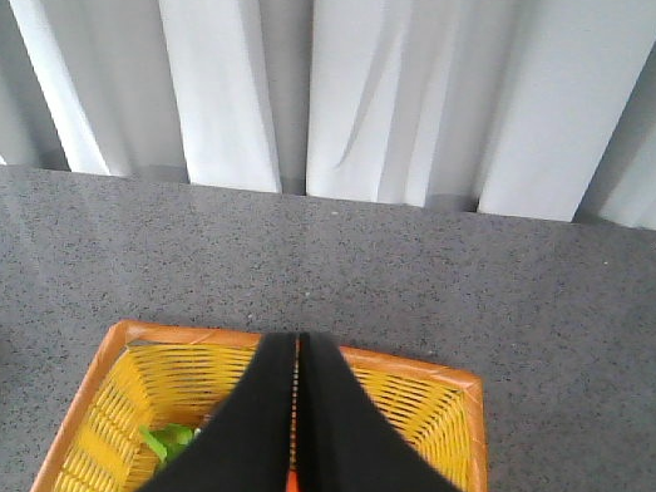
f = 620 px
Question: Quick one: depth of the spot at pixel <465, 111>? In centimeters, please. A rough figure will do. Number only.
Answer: 59

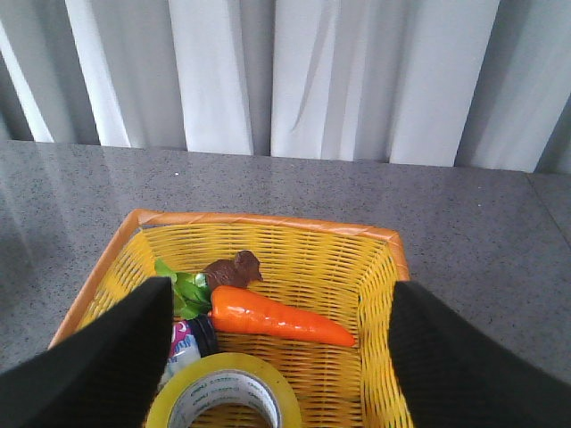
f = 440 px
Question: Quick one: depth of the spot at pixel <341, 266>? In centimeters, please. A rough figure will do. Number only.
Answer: 47

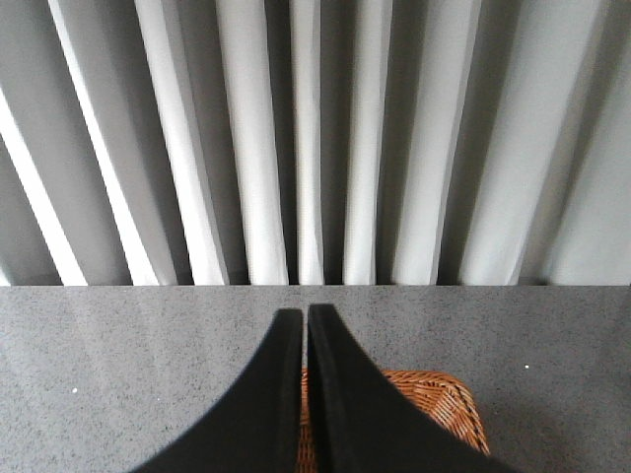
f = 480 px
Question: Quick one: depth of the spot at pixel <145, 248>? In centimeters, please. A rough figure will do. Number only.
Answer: 71

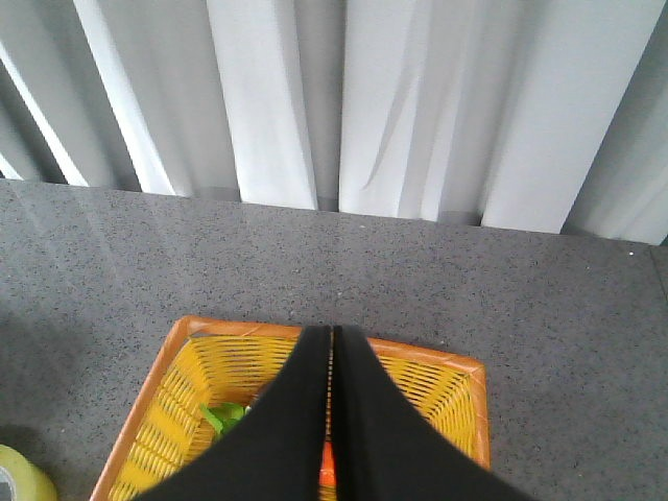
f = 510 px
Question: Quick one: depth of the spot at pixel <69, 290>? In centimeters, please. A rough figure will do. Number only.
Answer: 58

